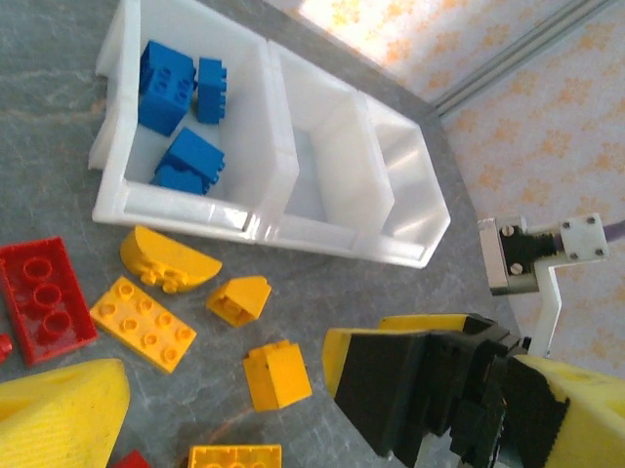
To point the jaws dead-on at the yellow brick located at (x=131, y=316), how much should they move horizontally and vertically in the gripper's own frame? Left by 115 mm; down by 80 mm.
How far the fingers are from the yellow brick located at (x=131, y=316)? Approx. 188 mm.
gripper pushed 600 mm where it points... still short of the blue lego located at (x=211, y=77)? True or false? False.
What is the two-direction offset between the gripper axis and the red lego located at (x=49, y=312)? Left by 143 mm; down by 56 mm.
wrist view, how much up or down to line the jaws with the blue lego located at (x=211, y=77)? Up by 51 mm.
